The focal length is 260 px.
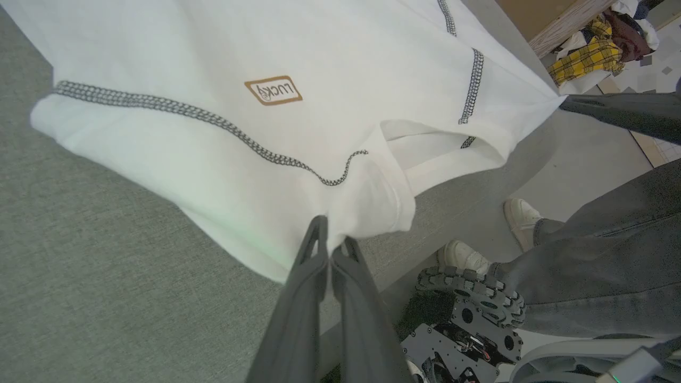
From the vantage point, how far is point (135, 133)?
13.3 centimetres

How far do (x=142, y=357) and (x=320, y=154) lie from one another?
15.7cm

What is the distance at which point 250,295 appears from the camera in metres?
0.158

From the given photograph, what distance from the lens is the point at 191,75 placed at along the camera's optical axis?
161 millimetres

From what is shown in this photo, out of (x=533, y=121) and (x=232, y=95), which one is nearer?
(x=232, y=95)

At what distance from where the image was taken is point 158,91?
0.488ft

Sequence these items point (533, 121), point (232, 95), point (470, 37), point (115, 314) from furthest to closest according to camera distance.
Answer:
point (470, 37) > point (533, 121) > point (232, 95) > point (115, 314)

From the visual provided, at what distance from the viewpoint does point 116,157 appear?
13.2cm

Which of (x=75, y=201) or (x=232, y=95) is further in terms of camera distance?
(x=232, y=95)

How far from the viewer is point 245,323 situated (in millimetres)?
155

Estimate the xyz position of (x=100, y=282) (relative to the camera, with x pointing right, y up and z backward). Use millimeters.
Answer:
(-124, -52, -132)

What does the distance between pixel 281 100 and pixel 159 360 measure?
176 mm

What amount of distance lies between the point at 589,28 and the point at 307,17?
1.499 metres

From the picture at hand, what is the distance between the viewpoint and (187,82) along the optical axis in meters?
0.158

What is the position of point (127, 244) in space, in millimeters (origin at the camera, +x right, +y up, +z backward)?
(-115, -33, -140)

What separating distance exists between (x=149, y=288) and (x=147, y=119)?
91 mm

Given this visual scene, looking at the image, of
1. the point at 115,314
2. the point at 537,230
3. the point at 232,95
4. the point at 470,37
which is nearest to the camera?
the point at 115,314

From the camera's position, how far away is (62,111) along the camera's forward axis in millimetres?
125

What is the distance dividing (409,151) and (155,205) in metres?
0.183

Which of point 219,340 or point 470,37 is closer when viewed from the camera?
point 219,340

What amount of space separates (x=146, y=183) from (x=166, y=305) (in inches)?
2.66

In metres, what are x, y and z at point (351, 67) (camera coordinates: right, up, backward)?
(0.012, 0.104, -0.234)

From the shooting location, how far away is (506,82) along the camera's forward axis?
0.719 feet
